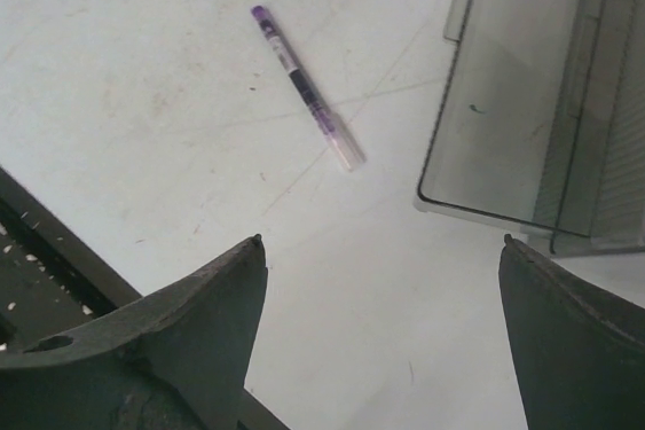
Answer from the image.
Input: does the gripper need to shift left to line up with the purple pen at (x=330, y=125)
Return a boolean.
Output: true
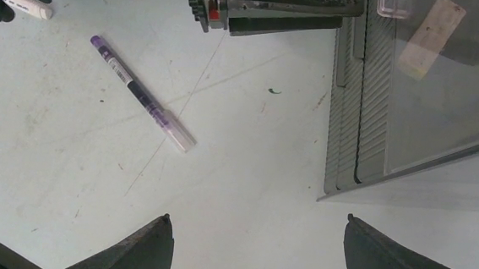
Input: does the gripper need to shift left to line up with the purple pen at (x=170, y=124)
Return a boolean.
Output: true
